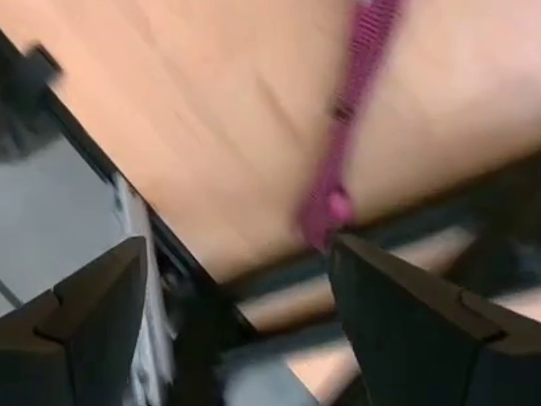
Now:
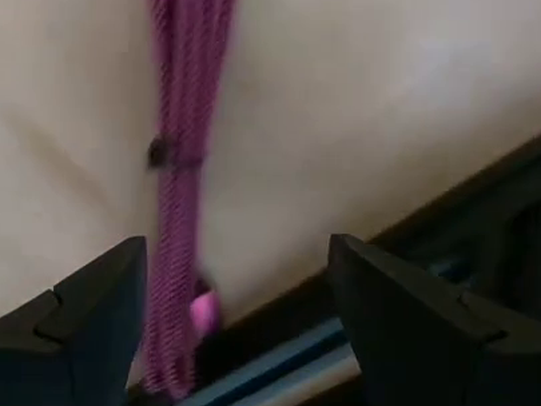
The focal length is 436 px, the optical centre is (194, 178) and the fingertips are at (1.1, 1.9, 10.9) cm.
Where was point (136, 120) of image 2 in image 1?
[325, 89]
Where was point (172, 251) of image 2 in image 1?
[329, 167]
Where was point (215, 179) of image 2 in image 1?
[364, 130]
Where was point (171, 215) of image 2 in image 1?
[336, 147]
